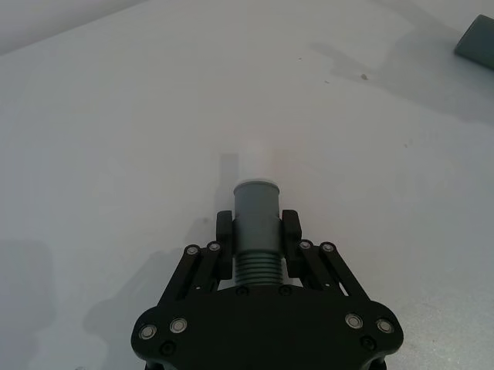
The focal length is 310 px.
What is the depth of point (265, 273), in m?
0.15
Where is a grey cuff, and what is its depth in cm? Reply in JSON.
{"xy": [255, 203], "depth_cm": 16.0}
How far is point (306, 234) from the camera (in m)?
0.17
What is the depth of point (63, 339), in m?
0.14
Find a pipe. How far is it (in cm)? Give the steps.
Pixel: (255, 266)
Opposite edges: (235, 233), (280, 232)
Apparent span = sqrt((280 - 235)**2 + (233 - 232)**2) = 45 px
Physical span ~ 2.3 cm
Depth = focal length * physical span / apparent span = 310 * 2.3 / 45 = 15.8 cm
